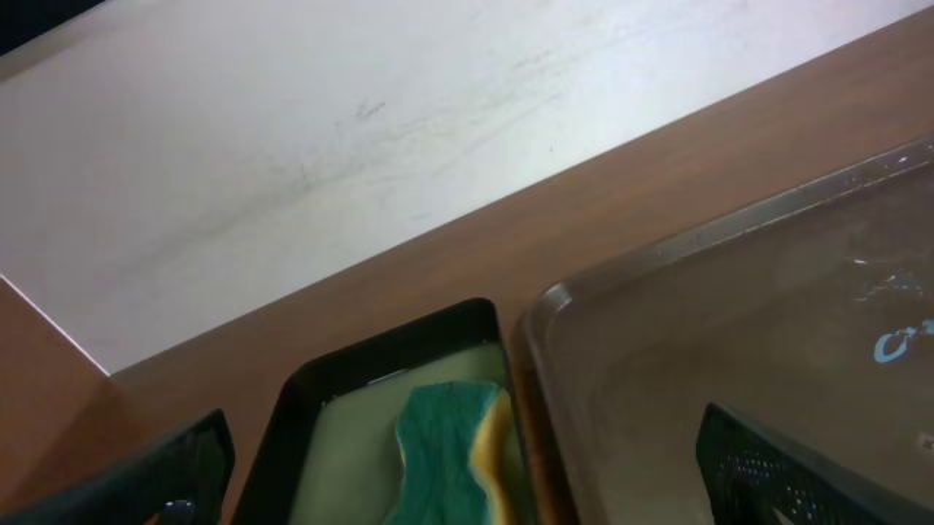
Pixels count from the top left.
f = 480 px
Operator: How far would the fingers have to move in a straight line to touch the sponge at column 456, row 417? In millimetres, please. Answer in a sentence.
Robot: The straight-line distance between the gripper tips and the sponge at column 456, row 417 is 206 millimetres.
